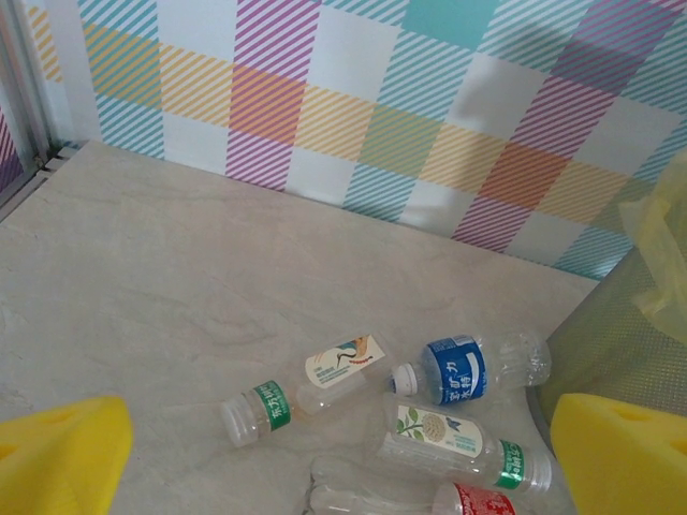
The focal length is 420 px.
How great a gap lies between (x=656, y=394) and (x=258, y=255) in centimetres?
41.0

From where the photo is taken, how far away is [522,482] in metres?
0.365

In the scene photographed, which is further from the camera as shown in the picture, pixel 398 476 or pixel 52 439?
pixel 398 476

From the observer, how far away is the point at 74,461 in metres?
0.075

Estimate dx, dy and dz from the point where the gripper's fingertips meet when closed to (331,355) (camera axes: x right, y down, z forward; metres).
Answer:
(-0.006, 0.053, 0.289)

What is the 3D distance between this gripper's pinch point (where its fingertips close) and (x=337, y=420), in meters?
0.333

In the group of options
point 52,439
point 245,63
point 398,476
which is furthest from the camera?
point 245,63

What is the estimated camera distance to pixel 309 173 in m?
0.591

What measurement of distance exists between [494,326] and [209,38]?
48.6 centimetres

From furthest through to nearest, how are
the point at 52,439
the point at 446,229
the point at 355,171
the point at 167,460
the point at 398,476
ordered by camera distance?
the point at 446,229, the point at 355,171, the point at 398,476, the point at 167,460, the point at 52,439

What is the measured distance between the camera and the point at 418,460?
0.352 metres

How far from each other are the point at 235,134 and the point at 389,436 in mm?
417

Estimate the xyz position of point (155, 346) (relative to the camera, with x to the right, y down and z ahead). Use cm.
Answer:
(-17.8, 8.5, 41.0)

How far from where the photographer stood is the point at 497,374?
1.374 feet

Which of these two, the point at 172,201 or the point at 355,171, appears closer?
the point at 172,201

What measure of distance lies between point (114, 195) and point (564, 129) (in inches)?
22.23

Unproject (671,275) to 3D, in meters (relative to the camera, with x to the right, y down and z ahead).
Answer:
(0.231, 0.011, 0.288)

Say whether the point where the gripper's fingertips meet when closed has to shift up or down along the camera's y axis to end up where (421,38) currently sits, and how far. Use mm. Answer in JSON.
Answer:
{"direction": "up", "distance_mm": 275}

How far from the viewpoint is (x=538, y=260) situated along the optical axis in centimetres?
66.3

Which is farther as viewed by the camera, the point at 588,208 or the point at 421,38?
the point at 588,208

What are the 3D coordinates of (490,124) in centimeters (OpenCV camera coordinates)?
(18.8, -16.5, 51.7)

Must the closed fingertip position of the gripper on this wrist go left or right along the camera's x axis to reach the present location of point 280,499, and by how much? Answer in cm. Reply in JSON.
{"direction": "left", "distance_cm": 4.8}

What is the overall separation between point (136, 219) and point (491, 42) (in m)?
0.455

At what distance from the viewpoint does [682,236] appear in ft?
0.947

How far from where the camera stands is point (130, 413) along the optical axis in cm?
36.3

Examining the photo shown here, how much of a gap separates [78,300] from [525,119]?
21.22 inches

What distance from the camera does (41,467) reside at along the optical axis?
6.7 centimetres
